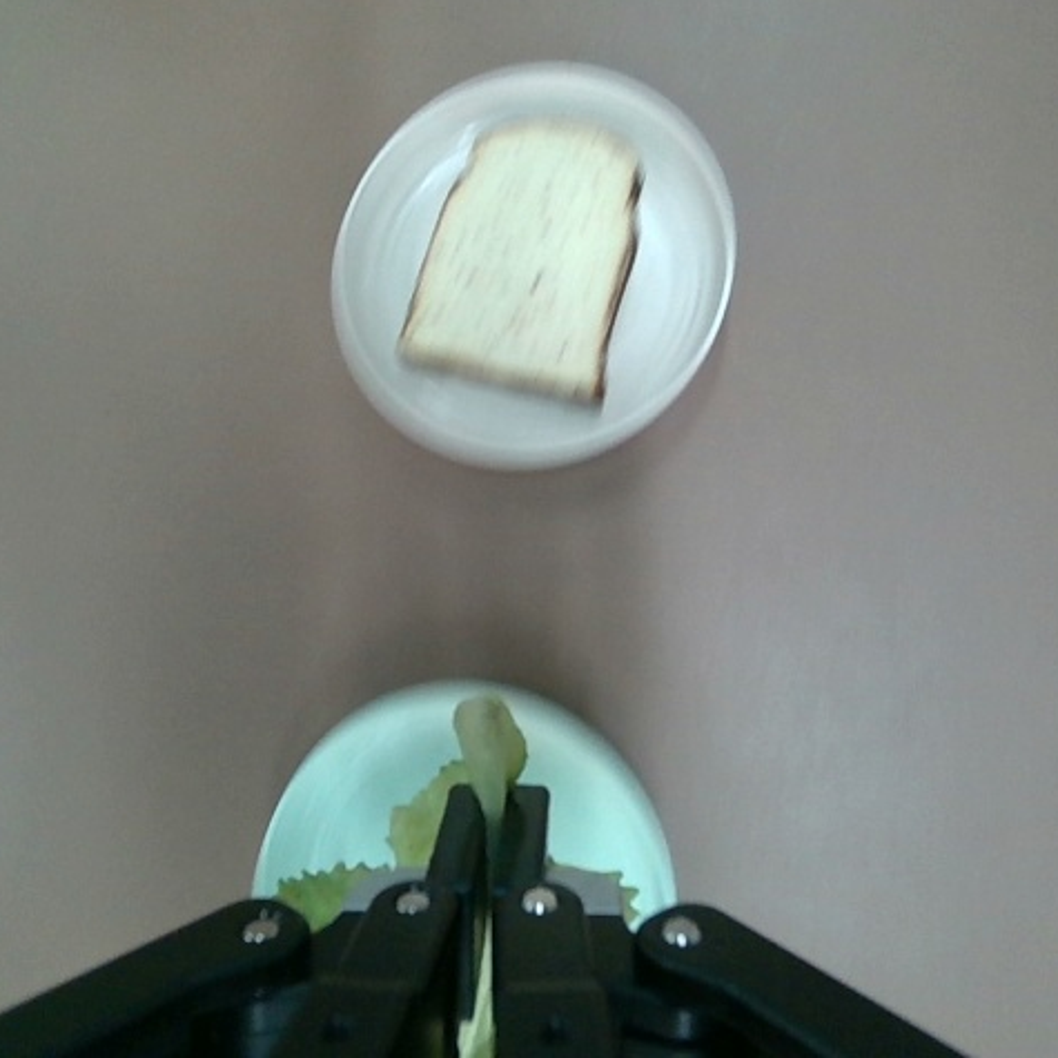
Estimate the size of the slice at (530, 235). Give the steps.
Actual span: about 13.8 cm
Edges: (499, 382), (556, 118)
Span in pixels = sqrt((556 - 499)^2 + (382 - 118)^2) = 270 px
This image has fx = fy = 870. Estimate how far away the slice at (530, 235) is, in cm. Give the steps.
Depth = focal length * actual span / span in pixels = 870 * 13.8 / 270 = 44.5 cm
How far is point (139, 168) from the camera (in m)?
0.487
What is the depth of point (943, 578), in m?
0.402
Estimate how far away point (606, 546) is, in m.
0.426
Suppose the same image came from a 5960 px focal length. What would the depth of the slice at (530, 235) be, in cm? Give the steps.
Depth = focal length * actual span / span in pixels = 5960 * 13.8 / 270 = 304.6 cm
